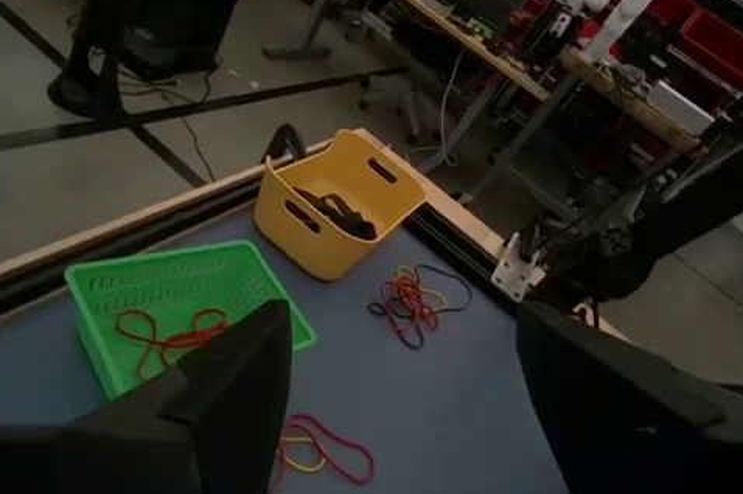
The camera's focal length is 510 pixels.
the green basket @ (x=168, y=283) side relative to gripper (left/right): left
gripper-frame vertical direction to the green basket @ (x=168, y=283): down
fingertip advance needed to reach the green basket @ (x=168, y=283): 26.8 centimetres
